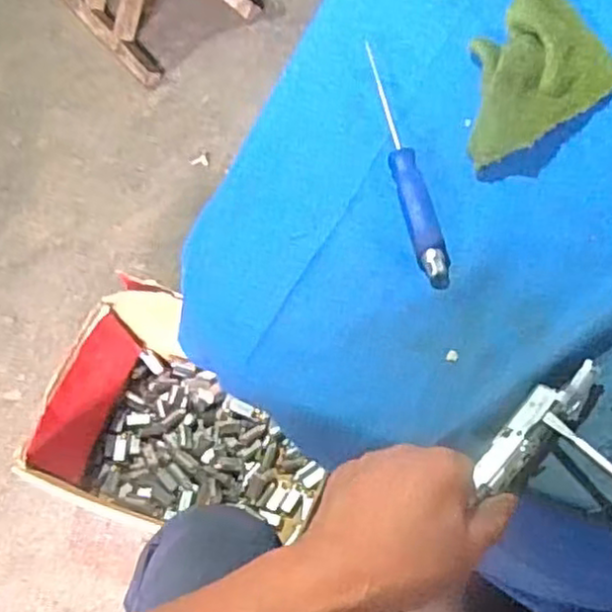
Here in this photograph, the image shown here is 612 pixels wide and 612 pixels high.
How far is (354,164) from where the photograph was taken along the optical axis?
0.48 m

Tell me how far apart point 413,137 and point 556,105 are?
0.10 m

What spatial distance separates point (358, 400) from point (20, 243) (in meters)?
1.05

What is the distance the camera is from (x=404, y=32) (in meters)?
0.53

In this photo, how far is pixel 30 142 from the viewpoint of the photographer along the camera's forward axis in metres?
1.41

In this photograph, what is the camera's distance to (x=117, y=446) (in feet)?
3.47

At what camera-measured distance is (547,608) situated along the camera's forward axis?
0.67m

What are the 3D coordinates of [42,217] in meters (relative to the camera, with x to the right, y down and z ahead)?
(-0.451, -0.134, 1.335)

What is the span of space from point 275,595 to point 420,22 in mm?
420

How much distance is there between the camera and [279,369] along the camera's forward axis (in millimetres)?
418

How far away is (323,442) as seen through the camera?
1.283 feet

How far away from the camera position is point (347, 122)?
0.49 meters

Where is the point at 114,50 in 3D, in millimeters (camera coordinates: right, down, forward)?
(-342, -448, 1463)

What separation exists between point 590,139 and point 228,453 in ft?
2.34

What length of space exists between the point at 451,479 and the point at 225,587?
0.12m

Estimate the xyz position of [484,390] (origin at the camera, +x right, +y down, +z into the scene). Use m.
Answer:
(0.104, 0.051, 0.390)

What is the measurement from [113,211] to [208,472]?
1.781ft

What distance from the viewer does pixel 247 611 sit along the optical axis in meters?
0.27
